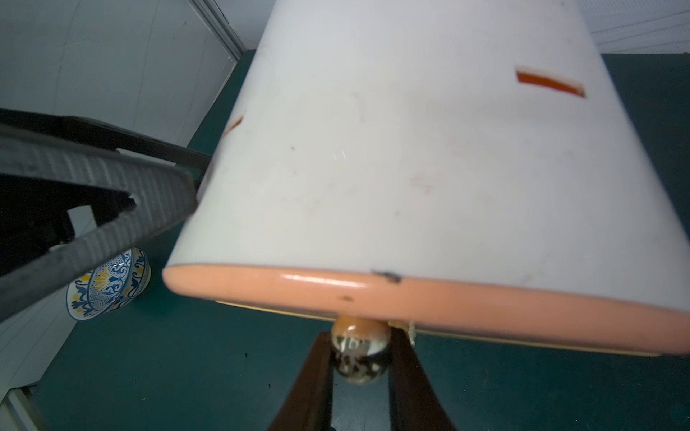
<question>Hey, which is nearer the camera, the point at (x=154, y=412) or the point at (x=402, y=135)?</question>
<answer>The point at (x=402, y=135)</answer>
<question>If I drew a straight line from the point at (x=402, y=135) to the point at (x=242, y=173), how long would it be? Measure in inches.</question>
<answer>2.1 in</answer>
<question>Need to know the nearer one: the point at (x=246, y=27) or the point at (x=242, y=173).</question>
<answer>The point at (x=242, y=173)</answer>
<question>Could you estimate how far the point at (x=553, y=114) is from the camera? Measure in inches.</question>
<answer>2.9 in</answer>
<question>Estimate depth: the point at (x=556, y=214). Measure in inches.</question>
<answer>2.4 in</answer>
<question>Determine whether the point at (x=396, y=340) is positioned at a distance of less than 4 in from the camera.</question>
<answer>Yep</answer>
